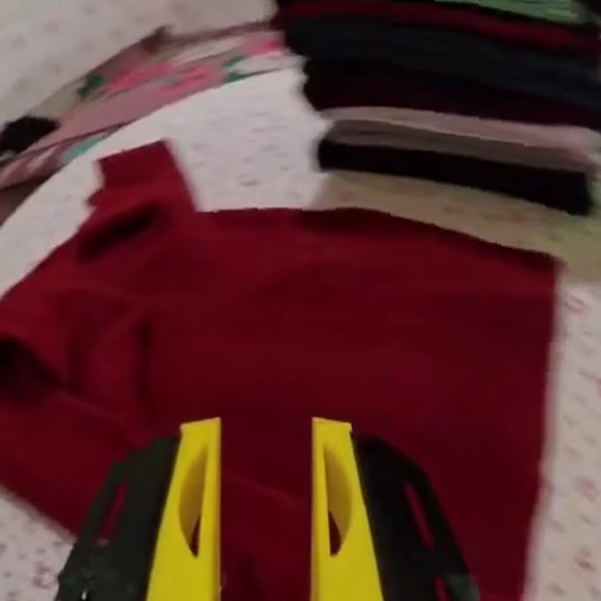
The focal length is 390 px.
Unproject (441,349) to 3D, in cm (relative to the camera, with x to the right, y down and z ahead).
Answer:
(11.6, 3.5, 31.1)

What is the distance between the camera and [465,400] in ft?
0.909

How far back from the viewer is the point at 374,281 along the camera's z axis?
0.372m

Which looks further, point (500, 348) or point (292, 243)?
point (292, 243)

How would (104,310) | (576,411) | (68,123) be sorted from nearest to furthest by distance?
(576,411)
(104,310)
(68,123)

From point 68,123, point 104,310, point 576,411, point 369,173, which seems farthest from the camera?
point 68,123

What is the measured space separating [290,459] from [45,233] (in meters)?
0.672

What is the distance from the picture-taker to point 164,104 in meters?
1.337

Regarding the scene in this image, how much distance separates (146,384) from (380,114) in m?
0.407

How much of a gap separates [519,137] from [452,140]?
81 millimetres

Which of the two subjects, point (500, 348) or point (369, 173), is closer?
point (500, 348)

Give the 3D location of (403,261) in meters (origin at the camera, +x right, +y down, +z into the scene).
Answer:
(0.101, -0.042, 0.386)

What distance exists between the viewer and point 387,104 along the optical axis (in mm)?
442

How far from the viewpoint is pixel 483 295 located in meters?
0.343

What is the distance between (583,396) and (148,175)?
0.668 m

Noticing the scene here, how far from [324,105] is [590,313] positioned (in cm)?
36.8

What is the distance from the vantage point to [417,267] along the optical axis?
0.377 metres

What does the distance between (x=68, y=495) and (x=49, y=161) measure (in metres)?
1.424

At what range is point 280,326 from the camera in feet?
1.164

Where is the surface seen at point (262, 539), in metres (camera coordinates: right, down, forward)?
(-0.024, 0.160, 0.228)

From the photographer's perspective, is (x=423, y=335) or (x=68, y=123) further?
(x=68, y=123)

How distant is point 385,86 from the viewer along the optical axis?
42.2 centimetres

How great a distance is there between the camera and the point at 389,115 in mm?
461
